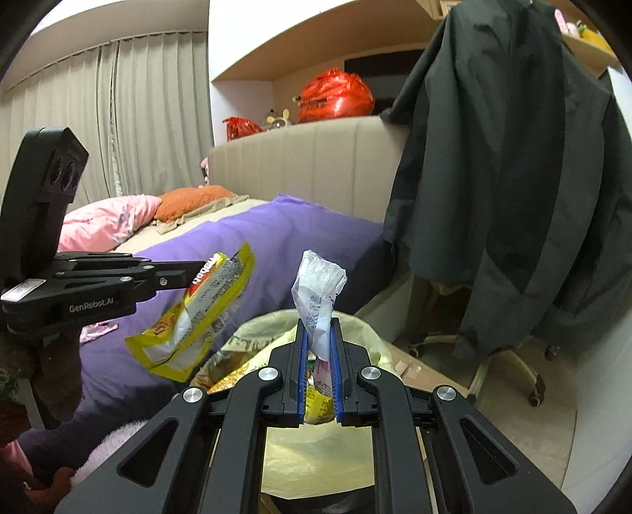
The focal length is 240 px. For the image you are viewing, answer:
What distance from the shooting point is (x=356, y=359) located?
9.4 cm

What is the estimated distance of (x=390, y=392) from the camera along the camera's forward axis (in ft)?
0.231

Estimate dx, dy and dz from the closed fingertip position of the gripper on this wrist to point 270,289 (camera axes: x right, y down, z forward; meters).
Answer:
(-0.083, 0.007, 0.302)

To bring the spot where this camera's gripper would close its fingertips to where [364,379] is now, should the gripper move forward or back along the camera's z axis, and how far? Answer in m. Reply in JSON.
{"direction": "back", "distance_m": 0.051}

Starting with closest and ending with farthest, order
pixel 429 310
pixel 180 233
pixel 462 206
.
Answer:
pixel 462 206
pixel 180 233
pixel 429 310

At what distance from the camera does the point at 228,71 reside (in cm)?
118.5

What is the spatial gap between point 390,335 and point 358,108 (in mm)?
893

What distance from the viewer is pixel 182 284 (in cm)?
15.1

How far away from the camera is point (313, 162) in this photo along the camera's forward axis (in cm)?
86.2

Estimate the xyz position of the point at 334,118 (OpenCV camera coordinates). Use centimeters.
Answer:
(6.8, -55.6, 80.4)

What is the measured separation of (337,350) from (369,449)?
100 mm

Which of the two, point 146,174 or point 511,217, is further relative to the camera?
point 146,174

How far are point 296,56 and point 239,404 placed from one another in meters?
1.711

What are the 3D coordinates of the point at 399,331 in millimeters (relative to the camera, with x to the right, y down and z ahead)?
(344, 274, 948)

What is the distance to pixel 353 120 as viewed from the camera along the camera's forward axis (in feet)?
2.295

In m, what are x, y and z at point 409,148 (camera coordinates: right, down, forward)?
(0.227, -0.285, 0.516)

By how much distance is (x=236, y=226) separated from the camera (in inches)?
30.50

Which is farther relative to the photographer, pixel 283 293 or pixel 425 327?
pixel 425 327

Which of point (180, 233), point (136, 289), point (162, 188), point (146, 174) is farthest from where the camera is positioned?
point (162, 188)

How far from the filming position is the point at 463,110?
0.327 meters

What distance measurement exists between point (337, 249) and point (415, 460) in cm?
51.6

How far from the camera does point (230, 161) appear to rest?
1.299 m

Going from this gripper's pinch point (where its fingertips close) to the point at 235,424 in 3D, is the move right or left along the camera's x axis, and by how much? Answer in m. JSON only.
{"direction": "left", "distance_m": 0.024}

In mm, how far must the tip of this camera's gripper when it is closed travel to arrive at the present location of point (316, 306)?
19

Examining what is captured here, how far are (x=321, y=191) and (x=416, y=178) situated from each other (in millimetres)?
420

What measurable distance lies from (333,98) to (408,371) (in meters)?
0.951

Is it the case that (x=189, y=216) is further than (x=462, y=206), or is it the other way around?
(x=189, y=216)
